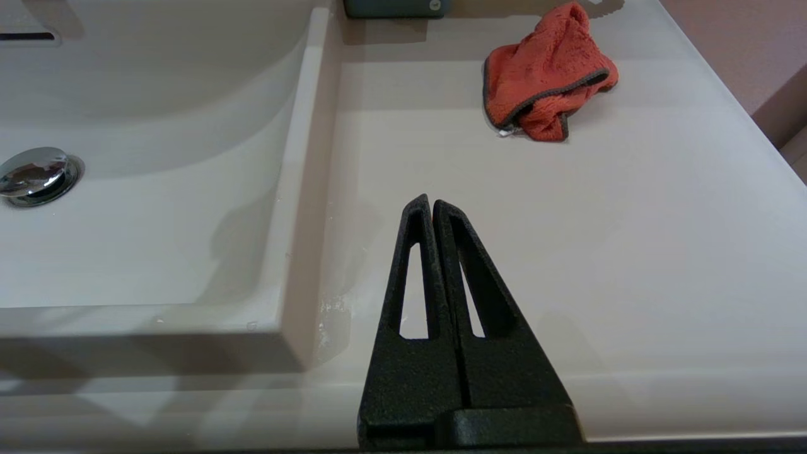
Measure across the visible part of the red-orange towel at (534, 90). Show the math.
Physical size: about 11.3 cm
Edges: (489, 122), (598, 46)
Size in pixels = sqrt((598 - 489)^2 + (122 - 46)^2) = 133 px
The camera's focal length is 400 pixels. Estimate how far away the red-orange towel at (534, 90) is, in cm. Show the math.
Depth = focal length * physical size / size in pixels = 400 * 11.3 / 133 = 34.0 cm
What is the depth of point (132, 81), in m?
0.42
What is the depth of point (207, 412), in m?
0.22
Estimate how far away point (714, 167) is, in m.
0.32
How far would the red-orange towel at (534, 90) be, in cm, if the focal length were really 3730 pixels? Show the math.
Depth = focal length * physical size / size in pixels = 3730 * 11.3 / 133 = 316.9 cm
